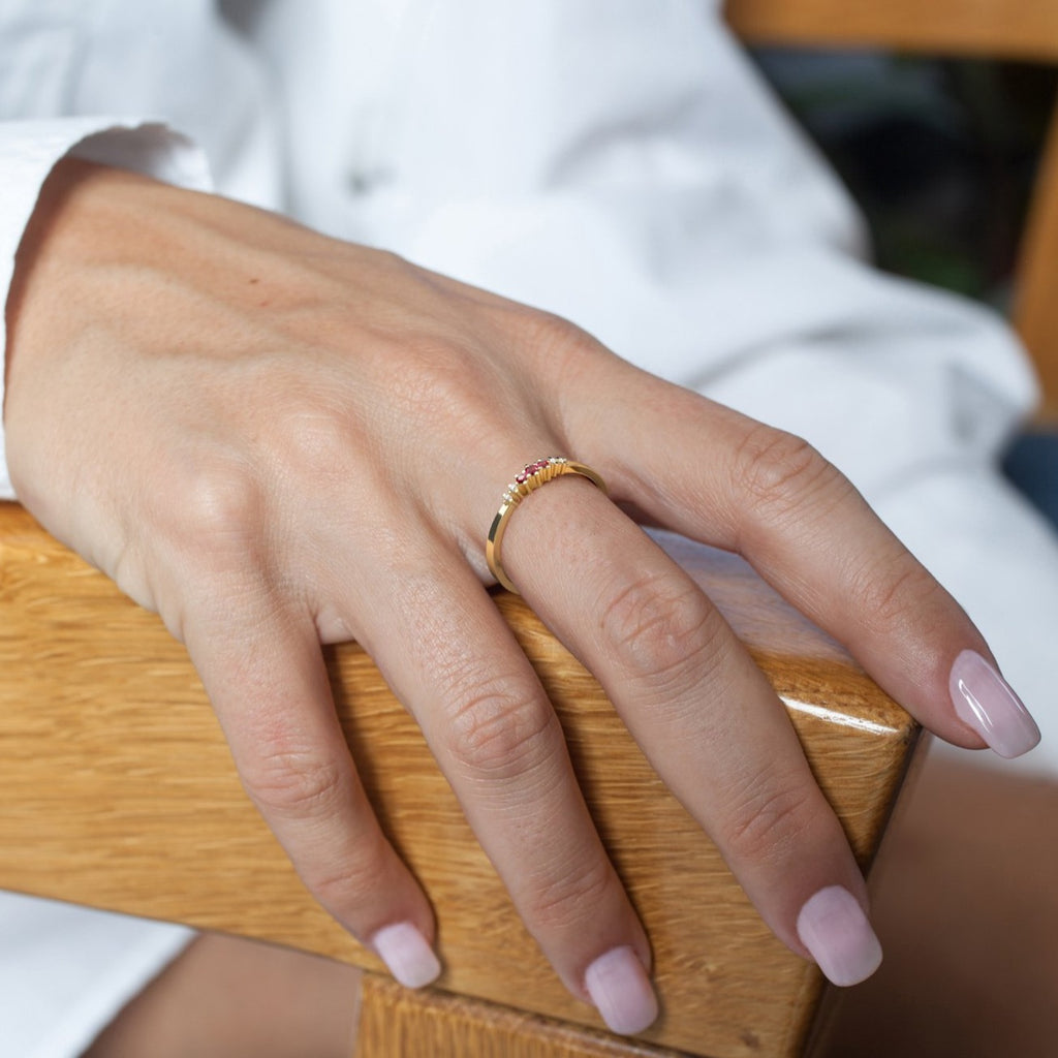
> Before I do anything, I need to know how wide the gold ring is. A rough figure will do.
around 0.02 metres
